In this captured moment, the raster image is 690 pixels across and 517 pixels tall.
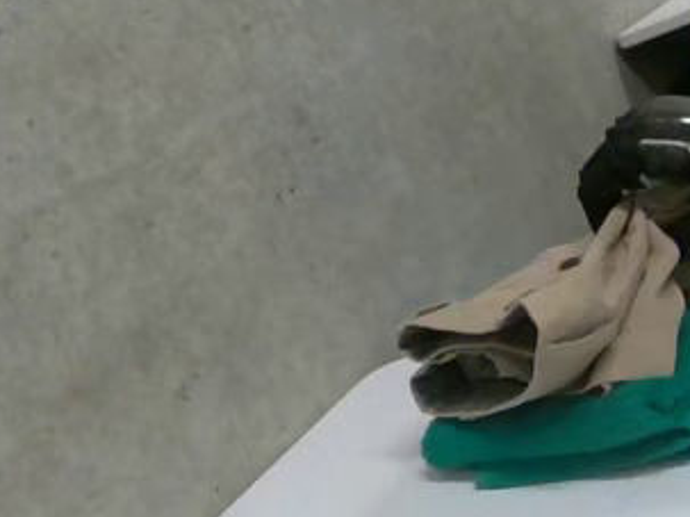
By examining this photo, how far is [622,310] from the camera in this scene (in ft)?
1.809

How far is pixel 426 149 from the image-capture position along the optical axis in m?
1.136

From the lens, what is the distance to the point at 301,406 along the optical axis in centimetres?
89.0

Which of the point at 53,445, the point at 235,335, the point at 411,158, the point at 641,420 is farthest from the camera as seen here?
the point at 411,158

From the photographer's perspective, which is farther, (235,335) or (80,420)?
(235,335)

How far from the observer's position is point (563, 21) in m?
1.523

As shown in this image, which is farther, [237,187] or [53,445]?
[237,187]

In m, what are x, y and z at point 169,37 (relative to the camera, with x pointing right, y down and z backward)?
(-0.170, -0.215, -0.852)

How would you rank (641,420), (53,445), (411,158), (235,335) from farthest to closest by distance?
(411,158), (235,335), (53,445), (641,420)

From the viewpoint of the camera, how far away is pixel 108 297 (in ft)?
2.455

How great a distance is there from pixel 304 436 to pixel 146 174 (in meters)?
0.292

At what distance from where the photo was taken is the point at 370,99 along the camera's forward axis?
1071 millimetres

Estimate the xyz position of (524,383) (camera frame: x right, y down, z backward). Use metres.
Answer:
(0.113, 0.078, -0.575)

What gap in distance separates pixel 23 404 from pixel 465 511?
33.1 cm

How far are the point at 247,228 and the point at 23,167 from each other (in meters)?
0.236

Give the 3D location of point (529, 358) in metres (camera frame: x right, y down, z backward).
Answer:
(0.116, 0.062, -0.574)

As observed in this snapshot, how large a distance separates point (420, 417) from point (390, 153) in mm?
394

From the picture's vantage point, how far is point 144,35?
0.829 metres

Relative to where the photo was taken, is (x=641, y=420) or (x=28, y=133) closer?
(x=641, y=420)

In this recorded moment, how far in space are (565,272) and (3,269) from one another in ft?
1.362

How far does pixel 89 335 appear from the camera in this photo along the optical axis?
73.0 centimetres

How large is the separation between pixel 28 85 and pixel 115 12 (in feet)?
0.415

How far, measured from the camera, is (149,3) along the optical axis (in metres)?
0.841
